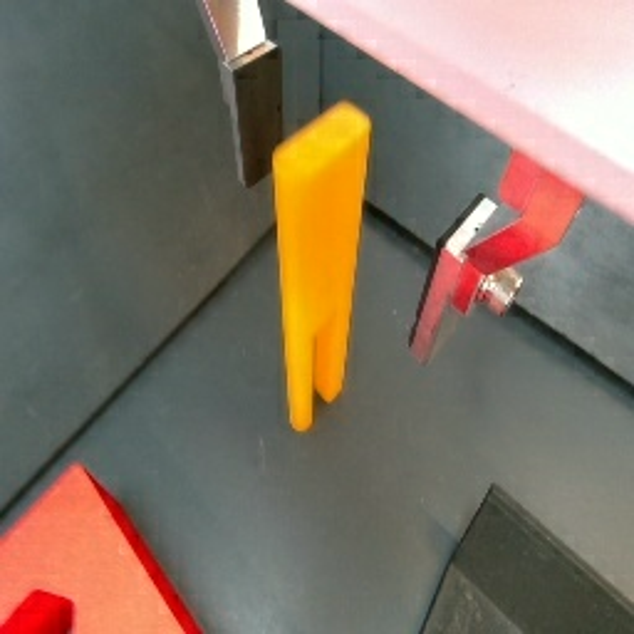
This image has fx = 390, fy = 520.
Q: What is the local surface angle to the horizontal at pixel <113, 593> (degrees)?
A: 1
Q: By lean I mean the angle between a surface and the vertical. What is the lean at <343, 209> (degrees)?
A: 1
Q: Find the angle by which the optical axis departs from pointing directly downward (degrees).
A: 36
